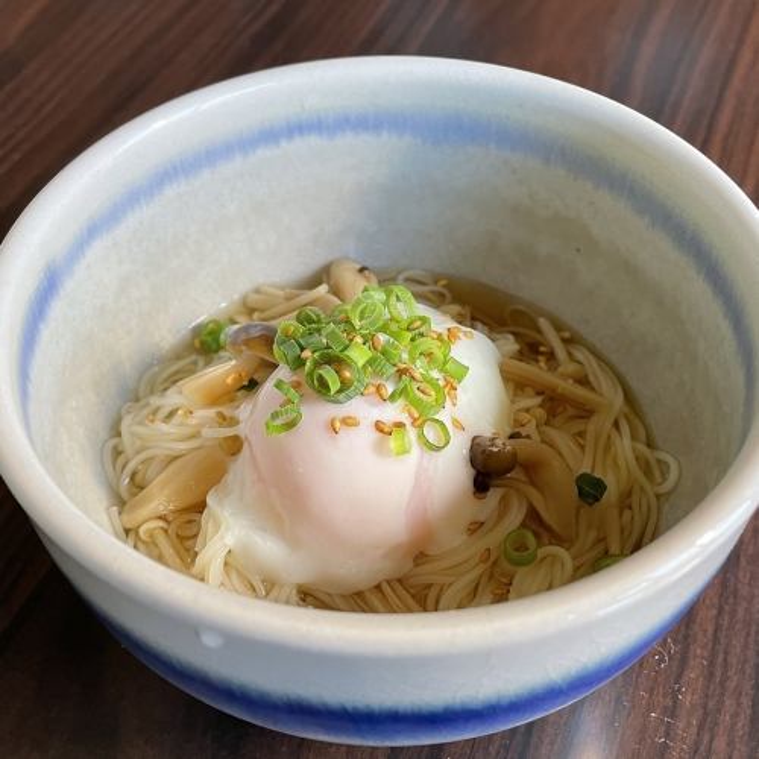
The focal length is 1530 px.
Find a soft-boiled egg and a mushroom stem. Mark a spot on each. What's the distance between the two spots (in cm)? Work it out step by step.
Soft-boiled egg: at (354, 483), depth: about 28.3 cm
Mushroom stem: at (176, 486), depth: about 30.3 cm
Difference across the image: about 3.5 cm
Depth difference = 30.3 - 28.3 = 2.0 cm
Straight-line distance = sqrt(difference across the image^2 + depth difference^2) = sqrt(3.5^2 + 2.0^2) = 4.0 cm
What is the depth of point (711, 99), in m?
0.39
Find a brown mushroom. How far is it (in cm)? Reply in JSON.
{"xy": [492, 456], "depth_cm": 29.4}
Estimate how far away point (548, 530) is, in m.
0.30
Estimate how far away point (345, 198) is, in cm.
33.4
